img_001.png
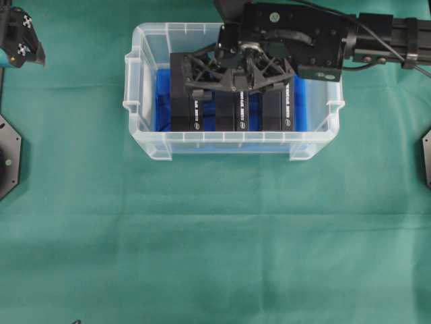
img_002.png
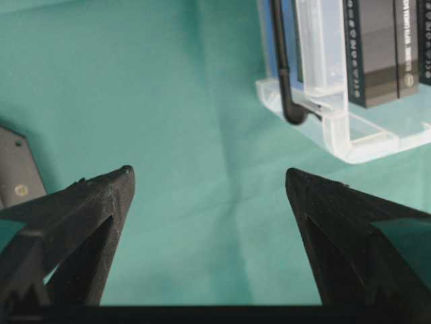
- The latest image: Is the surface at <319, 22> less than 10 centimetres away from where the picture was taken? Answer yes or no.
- No
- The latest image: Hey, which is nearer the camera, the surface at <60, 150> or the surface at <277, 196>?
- The surface at <60, 150>
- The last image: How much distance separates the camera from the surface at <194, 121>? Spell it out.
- Forty-four centimetres
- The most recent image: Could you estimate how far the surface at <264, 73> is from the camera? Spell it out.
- Forty-five centimetres
